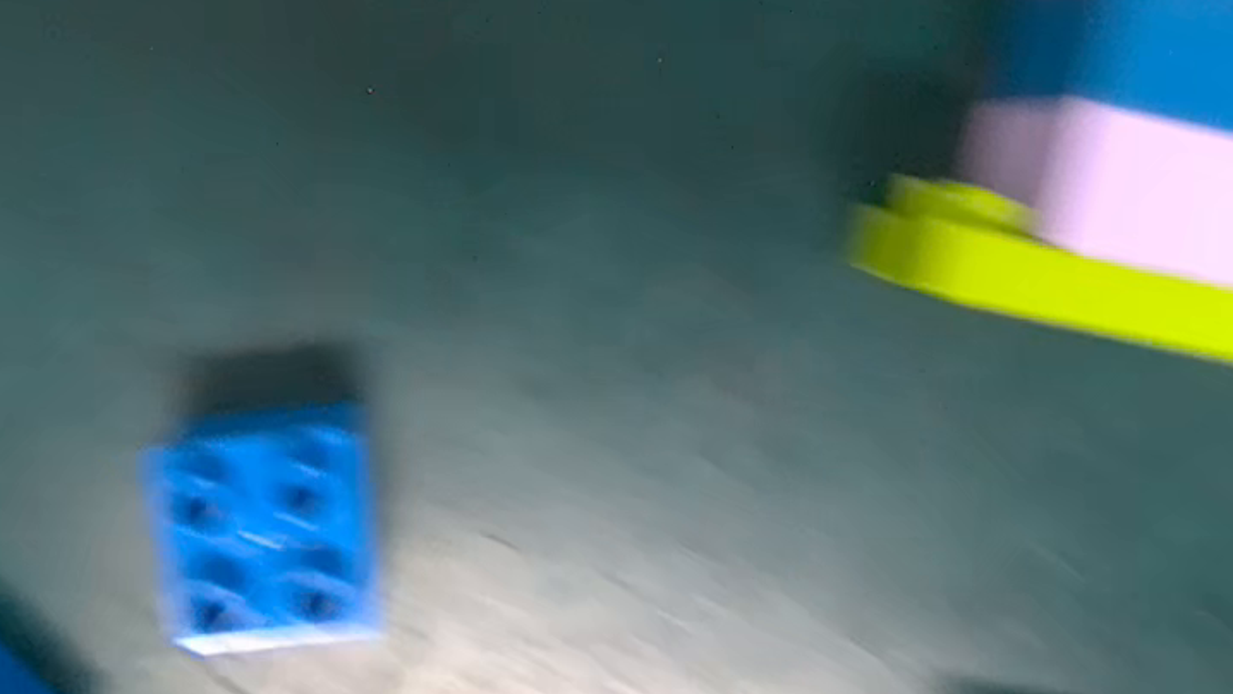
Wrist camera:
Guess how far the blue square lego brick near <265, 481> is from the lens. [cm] ~17.9cm
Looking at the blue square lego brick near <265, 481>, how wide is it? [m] ~0.033m
